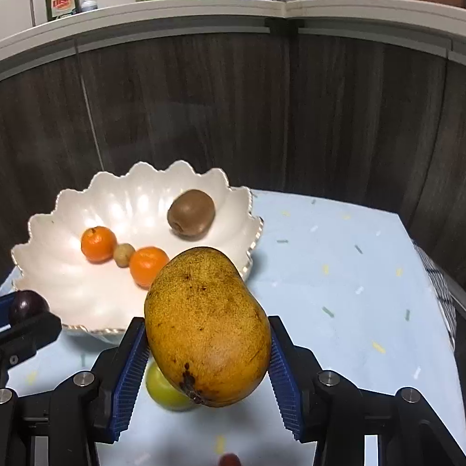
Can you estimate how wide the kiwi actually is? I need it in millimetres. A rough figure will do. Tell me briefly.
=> 55 mm
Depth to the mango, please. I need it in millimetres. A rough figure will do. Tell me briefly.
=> It's 95 mm away.
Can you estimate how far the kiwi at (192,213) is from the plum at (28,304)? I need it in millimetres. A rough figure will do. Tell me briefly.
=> approx 238 mm
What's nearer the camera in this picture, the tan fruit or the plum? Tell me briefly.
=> It looks like the plum is nearer.
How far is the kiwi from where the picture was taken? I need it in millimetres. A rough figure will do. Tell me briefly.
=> 344 mm from the camera.
